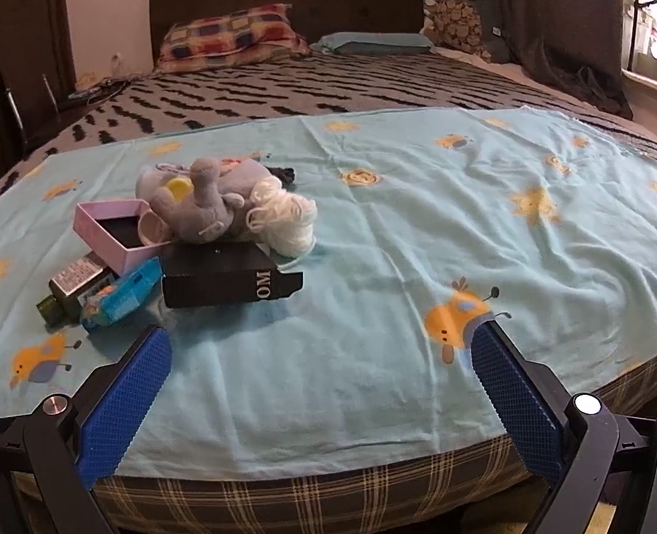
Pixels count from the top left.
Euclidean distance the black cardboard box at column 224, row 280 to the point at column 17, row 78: 168 cm
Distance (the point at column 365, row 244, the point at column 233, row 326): 12 cm
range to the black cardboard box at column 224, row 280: 21 cm
